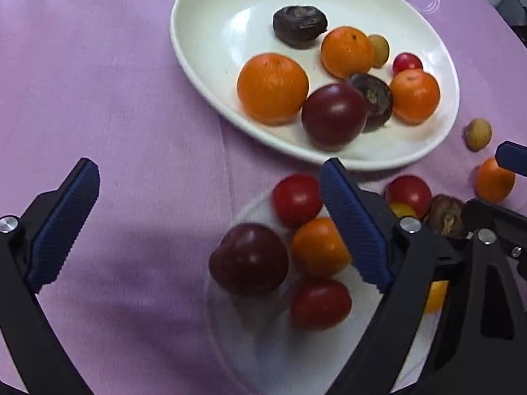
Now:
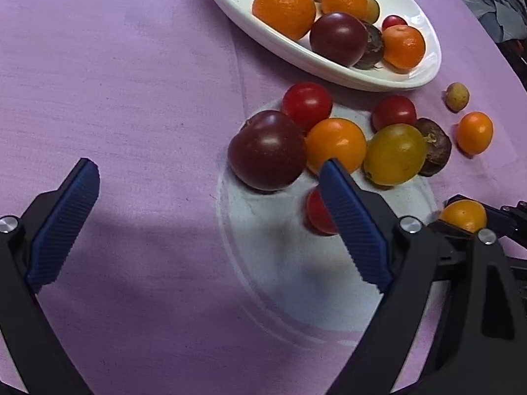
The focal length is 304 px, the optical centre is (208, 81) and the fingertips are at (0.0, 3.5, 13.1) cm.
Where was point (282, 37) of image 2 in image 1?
[267, 132]
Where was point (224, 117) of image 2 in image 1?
[211, 217]
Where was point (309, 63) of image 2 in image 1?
[301, 154]
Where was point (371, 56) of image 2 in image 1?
[378, 117]
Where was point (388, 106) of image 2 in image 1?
[396, 189]
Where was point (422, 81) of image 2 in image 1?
[434, 145]
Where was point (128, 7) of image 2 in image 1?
[111, 95]
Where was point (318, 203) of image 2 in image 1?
[305, 304]
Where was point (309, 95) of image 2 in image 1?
[299, 191]
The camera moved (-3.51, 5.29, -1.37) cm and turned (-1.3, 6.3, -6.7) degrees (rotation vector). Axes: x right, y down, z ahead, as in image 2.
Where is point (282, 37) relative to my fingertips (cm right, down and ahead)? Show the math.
Match in image 1: (267, 132)
Lens distortion: small
Corrected for the turn = (267, 132) rotated by (1.3, -6.3, 6.7) degrees = (227, 129)
Disparity in y = 129 - 37 = 92 px
Pixels from centre = 129 - 81 = 48 px
Depth = (focal length * move down - pixels from centre * move ahead) / disparity = (304 * 5.29 - 48 * (-1.37)) / 92 = (1608.16 - (-65.76)) / 92 = 1673.92 / 92 = 18.2 cm
Right of the camera: about 4.6 cm
Down from the camera: about -2.7 cm
From the fingertips = (right, down, depth) - fingertips = (4.6, -2.7, 18.2) - (0.0, 3.5, 13.1) = (4.6, -6.2, 5.1) cm
Would the fingertips close on that exact spot? no
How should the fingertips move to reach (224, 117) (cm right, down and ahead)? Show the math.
Match in image 1: (211, 217)
Lens distortion: too large to triangulate
Estimated depth: about 17.6 cm
Right of the camera = (x - centre x) * depth / focal length = (224 - 208) * 17.6 / 304 = 0.9 cm
Down from the camera = (y - centre y) * depth / focal length = (117 - 81) * 17.6 / 304 = 2.1 cm
From the fingertips = (right, down, depth) - fingertips = (0.9, 2.1, 17.6) - (0.0, 3.5, 13.1) = (0.9, -1.4, 4.5) cm
Would the fingertips close on that exact spot? no
